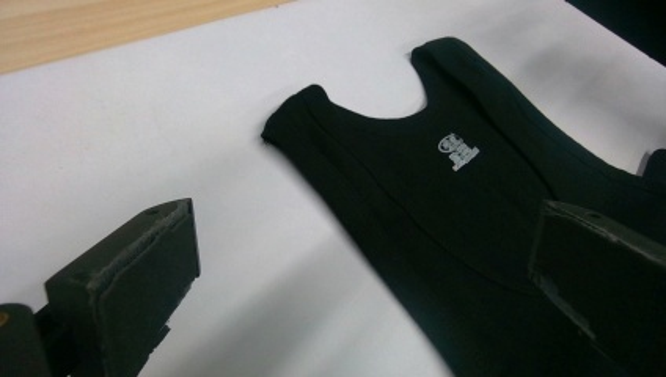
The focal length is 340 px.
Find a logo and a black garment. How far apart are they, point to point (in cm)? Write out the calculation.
Logo: pixel (451, 145), depth ~ 23.0 cm
Black garment: pixel (437, 222), depth ~ 19.3 cm
Offset in the image plane ~ 5.3 cm
Depth offset = 23.0 - 19.3 = 3.7 cm
Distance = sqrt(offset in the image plane**2 + depth offset**2) = sqrt(5.3**2 + 3.7**2) = 6.5 cm
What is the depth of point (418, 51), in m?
0.277
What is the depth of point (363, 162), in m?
0.201
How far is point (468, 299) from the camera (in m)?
0.172
